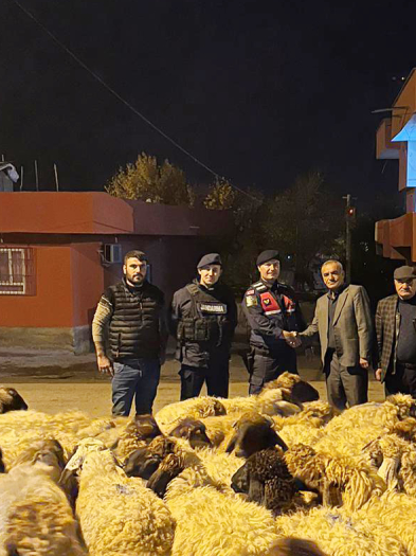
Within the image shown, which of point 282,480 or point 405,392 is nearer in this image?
point 282,480

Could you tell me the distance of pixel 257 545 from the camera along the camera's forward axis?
2.88 meters

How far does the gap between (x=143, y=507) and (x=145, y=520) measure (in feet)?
0.29

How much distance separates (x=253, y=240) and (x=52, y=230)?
83.3ft

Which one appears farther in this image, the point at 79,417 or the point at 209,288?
the point at 209,288

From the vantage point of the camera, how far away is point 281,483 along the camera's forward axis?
3.32 m

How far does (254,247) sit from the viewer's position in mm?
45700

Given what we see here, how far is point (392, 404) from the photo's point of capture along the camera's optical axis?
487 centimetres

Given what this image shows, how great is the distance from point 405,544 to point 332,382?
4006 millimetres

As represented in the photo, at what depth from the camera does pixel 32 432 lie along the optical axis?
465cm

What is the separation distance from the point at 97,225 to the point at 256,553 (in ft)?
64.3

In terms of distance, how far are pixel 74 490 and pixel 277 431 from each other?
4.67 feet

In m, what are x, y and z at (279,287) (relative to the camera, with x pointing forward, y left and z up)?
(7.15, -0.69, -0.09)

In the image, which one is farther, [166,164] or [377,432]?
[166,164]

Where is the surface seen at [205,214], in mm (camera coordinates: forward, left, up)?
(35288, 48, 2919)

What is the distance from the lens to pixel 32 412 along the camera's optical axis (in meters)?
5.26

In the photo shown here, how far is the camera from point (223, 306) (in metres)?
7.14

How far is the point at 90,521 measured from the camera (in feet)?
10.7

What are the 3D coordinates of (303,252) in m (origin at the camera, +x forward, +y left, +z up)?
(48.25, -6.18, 1.63)

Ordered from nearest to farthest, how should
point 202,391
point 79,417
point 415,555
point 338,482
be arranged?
point 415,555, point 338,482, point 79,417, point 202,391

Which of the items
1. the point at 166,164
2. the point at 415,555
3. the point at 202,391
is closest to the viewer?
the point at 415,555

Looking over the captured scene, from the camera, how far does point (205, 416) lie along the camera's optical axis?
16.5 ft

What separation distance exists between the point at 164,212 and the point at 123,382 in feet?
76.6
